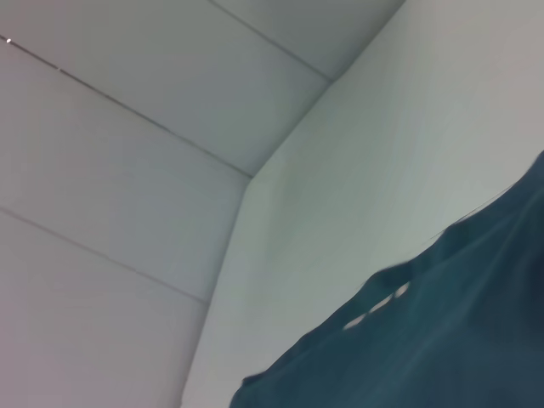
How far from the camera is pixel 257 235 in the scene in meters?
1.03

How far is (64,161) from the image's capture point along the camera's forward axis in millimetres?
1098

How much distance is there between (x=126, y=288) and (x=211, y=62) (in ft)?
1.63

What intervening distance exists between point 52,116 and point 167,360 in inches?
22.71

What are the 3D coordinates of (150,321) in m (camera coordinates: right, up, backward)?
(-0.252, -0.230, -1.026)

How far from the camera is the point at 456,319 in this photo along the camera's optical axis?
0.40 m

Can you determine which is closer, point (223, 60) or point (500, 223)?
point (500, 223)

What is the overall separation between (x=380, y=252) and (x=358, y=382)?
14.4cm

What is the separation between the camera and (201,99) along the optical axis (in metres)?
1.16

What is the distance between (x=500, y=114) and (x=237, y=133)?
0.80 m

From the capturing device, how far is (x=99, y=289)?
1.01 m

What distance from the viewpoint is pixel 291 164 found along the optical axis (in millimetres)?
1061

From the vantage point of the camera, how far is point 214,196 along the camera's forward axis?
4.097ft

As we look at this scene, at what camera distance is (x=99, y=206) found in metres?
1.09

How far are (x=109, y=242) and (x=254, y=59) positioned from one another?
482mm

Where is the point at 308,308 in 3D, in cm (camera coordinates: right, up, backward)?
(3.9, -13.1, -65.6)

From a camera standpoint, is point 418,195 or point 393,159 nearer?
point 418,195

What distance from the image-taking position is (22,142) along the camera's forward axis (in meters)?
1.07

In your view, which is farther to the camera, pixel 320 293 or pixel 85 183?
pixel 85 183

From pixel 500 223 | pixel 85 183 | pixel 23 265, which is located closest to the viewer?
pixel 500 223

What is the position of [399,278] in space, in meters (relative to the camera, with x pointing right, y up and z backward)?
(0.119, -0.071, -0.505)

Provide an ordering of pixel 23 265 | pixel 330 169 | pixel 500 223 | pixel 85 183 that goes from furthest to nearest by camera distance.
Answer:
pixel 85 183 → pixel 23 265 → pixel 330 169 → pixel 500 223

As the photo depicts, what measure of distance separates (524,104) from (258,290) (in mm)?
526
